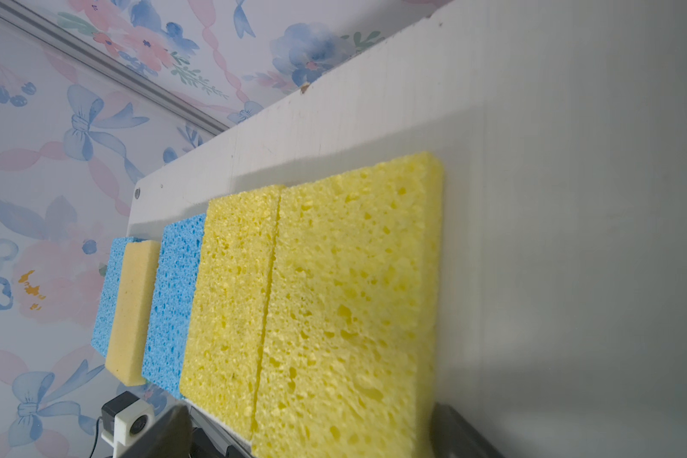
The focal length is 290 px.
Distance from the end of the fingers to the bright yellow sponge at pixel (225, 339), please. Approximately 84 mm.
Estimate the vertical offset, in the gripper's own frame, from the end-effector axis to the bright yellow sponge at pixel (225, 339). Down 23 mm.
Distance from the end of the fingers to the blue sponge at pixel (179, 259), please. Approximately 172 mm.
